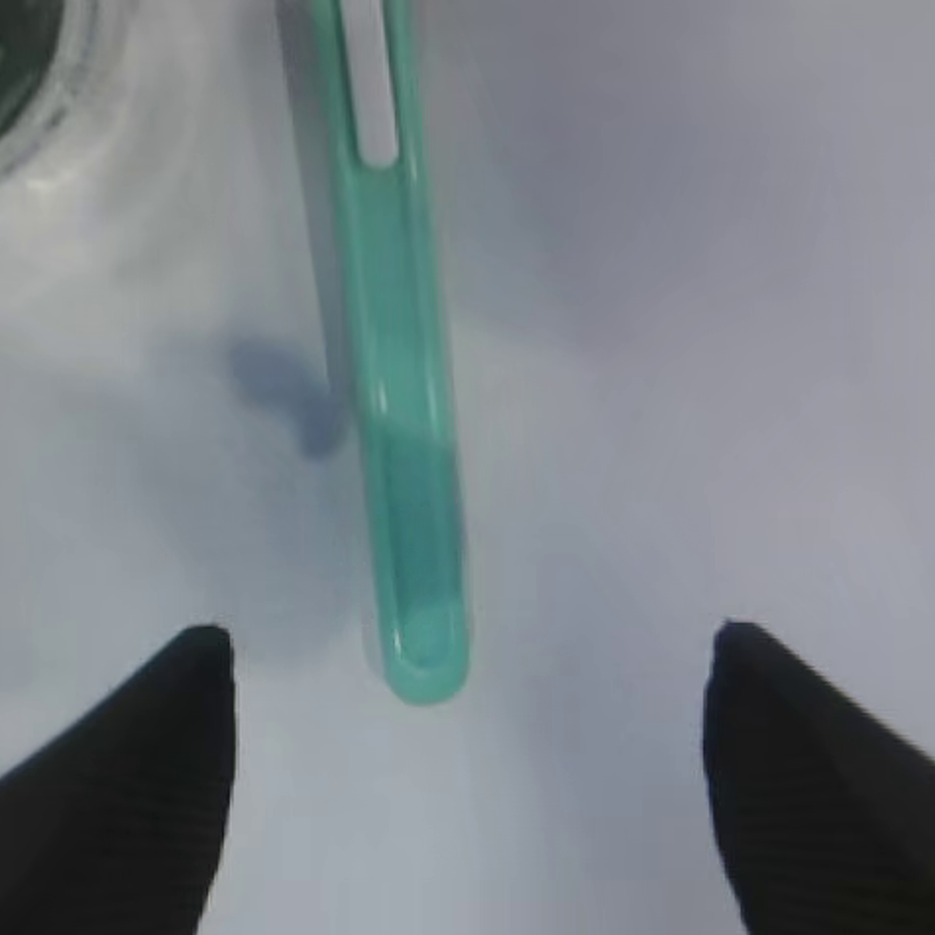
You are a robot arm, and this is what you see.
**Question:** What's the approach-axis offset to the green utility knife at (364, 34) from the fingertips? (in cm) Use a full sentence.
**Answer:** Depth-wise, along the approach, the green utility knife at (364, 34) lies in front of the fingers by 5.5 centimetres.

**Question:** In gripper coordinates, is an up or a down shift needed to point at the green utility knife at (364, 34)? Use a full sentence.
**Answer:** To aim directly at the green utility knife at (364, 34), the end effector must shift, in its own frame, up.

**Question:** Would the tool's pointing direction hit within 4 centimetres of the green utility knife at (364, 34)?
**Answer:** nope

